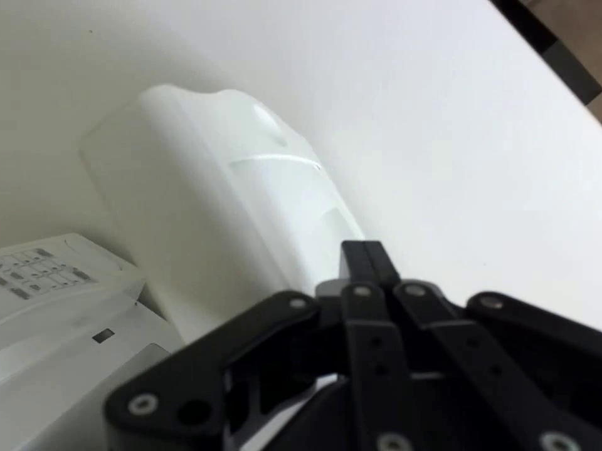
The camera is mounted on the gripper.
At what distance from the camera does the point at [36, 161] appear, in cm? 49.2 centimetres
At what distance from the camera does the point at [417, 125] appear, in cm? 42.4 centimetres
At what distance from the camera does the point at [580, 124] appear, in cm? 40.5 centimetres
